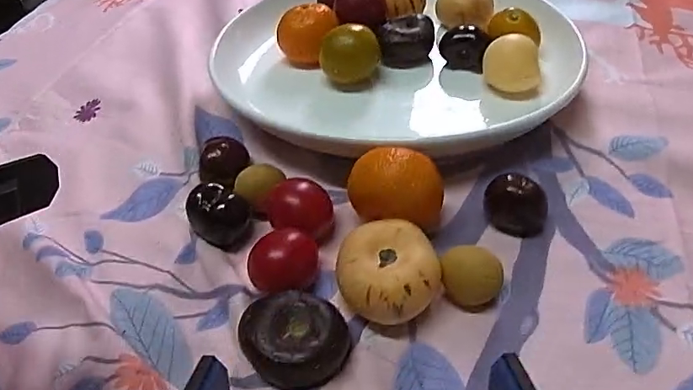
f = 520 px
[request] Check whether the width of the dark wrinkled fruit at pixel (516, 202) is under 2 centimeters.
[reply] No
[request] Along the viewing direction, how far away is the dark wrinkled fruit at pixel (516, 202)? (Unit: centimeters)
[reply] Roughly 23.8 centimeters.
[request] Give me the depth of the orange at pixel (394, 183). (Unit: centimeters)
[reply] That's 22.9 centimeters.
